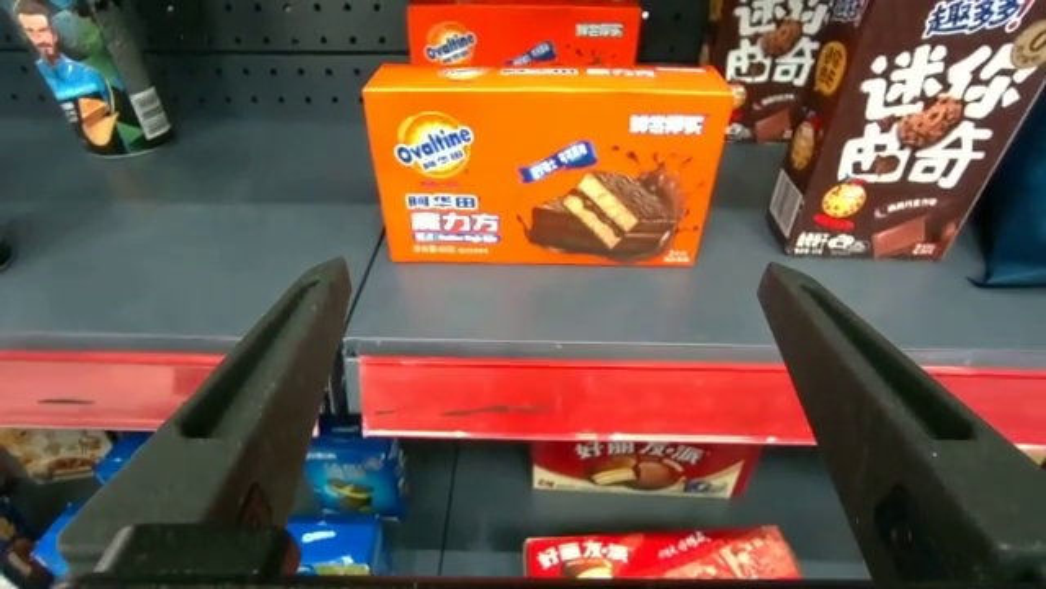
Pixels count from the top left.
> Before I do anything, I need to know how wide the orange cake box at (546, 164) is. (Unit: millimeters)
Approximately 97 mm.
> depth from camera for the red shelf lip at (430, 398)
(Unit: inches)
Approximately 9.9 in.
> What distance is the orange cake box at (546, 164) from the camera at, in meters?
Approximately 0.257 m.
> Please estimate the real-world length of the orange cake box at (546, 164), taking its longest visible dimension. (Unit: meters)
Approximately 0.167 m.
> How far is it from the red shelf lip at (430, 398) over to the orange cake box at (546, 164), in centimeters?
Approximately 12.4 cm.
